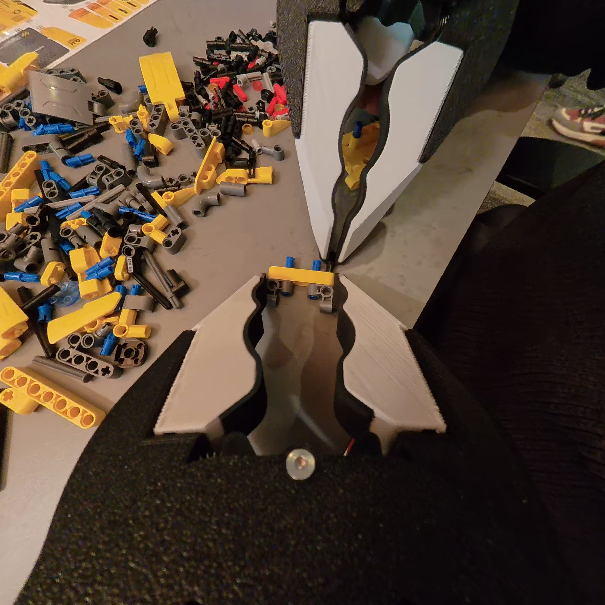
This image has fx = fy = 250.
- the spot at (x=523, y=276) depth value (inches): 7
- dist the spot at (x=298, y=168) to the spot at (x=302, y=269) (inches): 3
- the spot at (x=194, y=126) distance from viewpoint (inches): 7
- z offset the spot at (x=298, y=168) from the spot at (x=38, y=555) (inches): 3
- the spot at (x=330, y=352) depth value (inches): 6
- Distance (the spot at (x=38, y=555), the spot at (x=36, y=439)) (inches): 2
